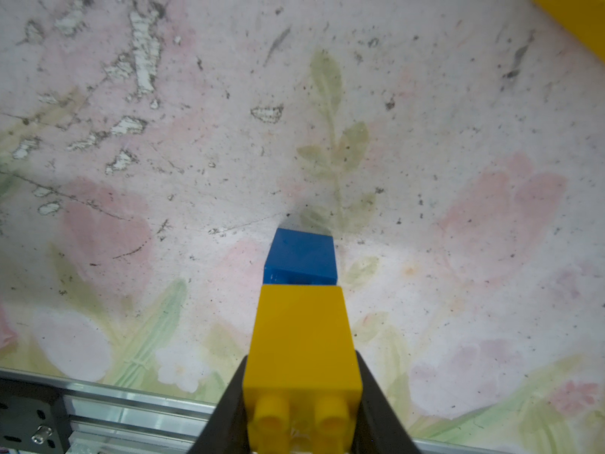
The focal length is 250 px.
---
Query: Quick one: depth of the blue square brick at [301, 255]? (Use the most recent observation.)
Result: Roughly 122 millimeters.
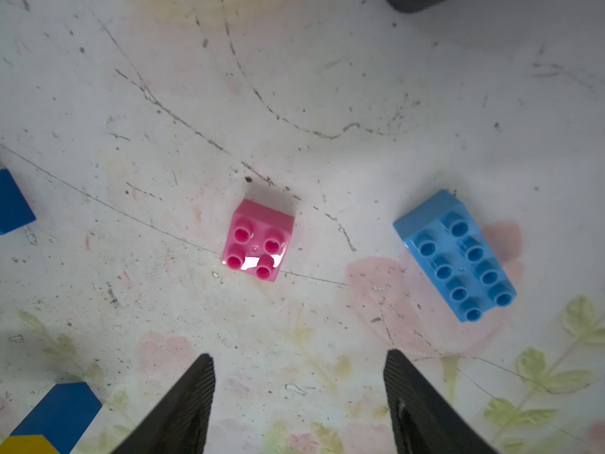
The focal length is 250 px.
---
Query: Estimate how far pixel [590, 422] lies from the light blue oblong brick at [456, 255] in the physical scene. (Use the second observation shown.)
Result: Roughly 207 millimeters.
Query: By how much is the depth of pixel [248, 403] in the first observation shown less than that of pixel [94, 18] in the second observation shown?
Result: 44 millimeters.
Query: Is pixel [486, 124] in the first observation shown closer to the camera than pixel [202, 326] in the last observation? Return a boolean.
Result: True
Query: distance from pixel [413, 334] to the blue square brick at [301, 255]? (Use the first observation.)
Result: Roughly 97 millimeters.
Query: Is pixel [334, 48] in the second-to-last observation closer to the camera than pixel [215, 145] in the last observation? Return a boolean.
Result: True
